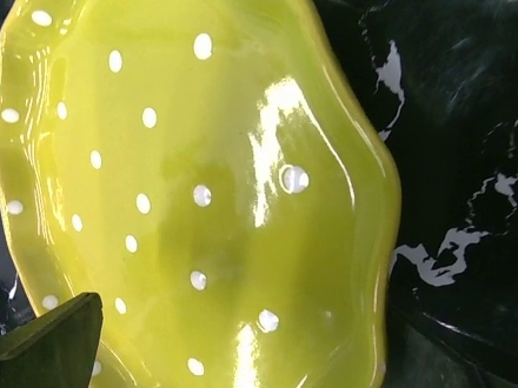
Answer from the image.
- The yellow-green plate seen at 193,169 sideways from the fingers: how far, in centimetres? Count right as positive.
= -1.3
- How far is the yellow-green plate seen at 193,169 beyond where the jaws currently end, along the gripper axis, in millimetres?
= 42
